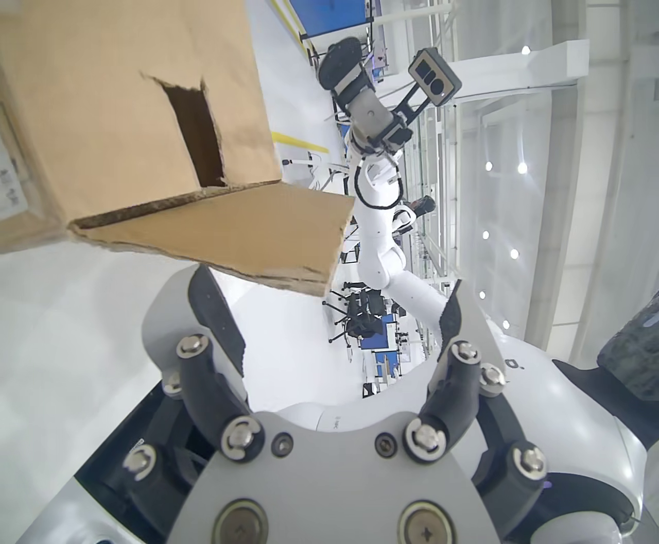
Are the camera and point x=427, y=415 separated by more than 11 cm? nope
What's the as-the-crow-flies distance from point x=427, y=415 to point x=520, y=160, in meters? 7.568 m
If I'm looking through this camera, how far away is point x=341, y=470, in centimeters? 5.8 cm
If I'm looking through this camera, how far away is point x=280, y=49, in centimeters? 269.7 cm
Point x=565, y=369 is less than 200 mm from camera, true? nope
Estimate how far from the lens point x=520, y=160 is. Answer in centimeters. 562.5 cm
